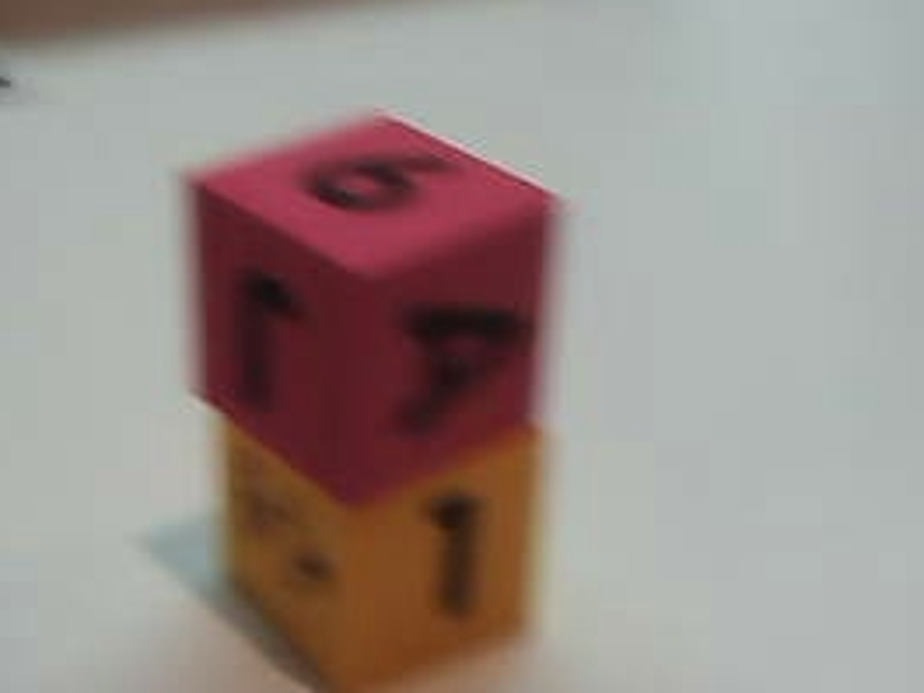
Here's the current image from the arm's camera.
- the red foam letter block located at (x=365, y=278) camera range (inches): 10.7
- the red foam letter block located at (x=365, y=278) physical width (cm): 6.6
